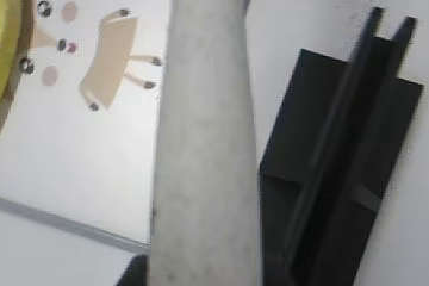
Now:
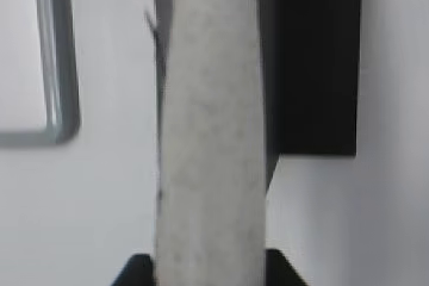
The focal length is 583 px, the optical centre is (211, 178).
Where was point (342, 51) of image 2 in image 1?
[351, 260]
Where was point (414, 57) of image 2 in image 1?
[392, 277]
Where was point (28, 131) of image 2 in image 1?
[140, 240]
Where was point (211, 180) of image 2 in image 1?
moved
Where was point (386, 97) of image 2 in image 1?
out of view
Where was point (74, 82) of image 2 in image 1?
hidden
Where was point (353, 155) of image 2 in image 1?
out of view
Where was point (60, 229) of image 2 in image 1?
out of view
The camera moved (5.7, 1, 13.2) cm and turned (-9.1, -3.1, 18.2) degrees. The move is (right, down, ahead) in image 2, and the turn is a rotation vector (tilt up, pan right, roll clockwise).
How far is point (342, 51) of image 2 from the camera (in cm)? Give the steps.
In image 1: (351, 260)
Lens distortion: small
Corrected for the turn = (351, 260) rotated by (9.1, 3.1, -18.2) degrees = (388, 116)
Shift in y = 116 - 51 = 65 px
Pixels from centre = 116 - 178 = -62 px
Depth = (focal length · move down - pixels from centre · move ahead) / shift = (583 · 1 - (-62) · 13.2) / 65 = (583 - (-818.4)) / 65 = 1401.4 / 65 = 21.6 cm
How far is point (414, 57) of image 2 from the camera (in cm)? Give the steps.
In image 1: (392, 277)
Lens distortion: small
Corrected for the turn = (392, 277) rotated by (9.1, 3.1, -18.2) degrees = (433, 119)
Shift in y = 119 - 57 = 62 px
Pixels from centre = 119 - 178 = -59 px
Depth = (focal length · move down - pixels from centre · move ahead) / shift = (583 · 1 - (-59) · 13.2) / 62 = (583 - (-778.8)) / 62 = 1361.8 / 62 = 22.0 cm
